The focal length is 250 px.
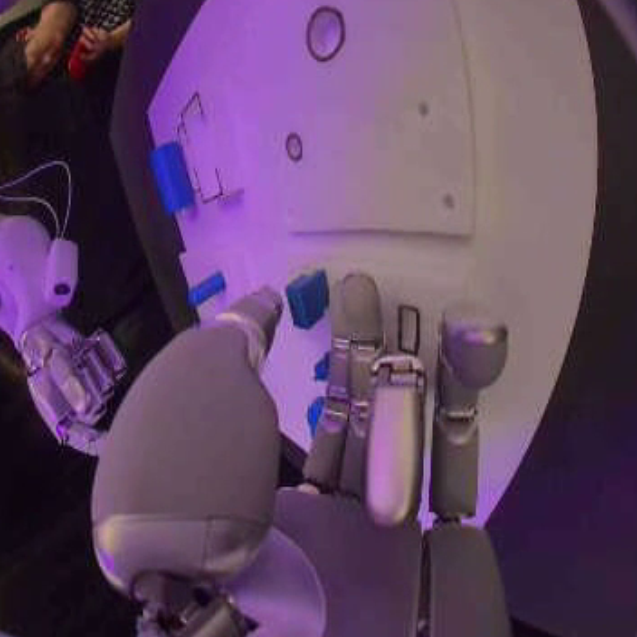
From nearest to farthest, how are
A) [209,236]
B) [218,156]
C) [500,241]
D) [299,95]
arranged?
[500,241]
[299,95]
[218,156]
[209,236]

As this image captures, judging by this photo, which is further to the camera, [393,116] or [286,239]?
[286,239]

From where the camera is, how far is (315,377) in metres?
0.180

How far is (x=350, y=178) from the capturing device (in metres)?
0.115

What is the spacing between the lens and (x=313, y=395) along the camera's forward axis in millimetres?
226

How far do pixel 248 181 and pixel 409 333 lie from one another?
0.135 meters

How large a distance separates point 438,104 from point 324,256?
90 mm

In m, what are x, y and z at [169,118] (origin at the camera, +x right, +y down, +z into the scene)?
(-0.153, -0.178, 0.202)

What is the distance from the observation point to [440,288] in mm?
110

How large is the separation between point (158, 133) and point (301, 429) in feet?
1.106

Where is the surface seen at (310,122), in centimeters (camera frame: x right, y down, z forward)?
(-0.3, -8.3, 11.6)

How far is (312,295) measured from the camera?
13.7 cm

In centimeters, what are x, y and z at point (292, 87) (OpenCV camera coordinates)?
(-1.2, -10.2, 11.4)

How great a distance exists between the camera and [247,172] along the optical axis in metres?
0.163

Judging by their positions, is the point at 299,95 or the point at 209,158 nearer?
the point at 299,95

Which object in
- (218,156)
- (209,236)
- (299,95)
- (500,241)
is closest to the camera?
(500,241)

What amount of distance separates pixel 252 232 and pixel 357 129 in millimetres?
107

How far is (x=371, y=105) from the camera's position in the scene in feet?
0.314

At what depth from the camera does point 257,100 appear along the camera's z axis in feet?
0.427

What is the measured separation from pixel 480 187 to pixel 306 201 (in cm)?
9.0

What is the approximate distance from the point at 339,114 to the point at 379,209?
0.138ft

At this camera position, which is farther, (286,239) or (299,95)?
(286,239)

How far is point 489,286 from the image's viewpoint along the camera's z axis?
0.315 feet
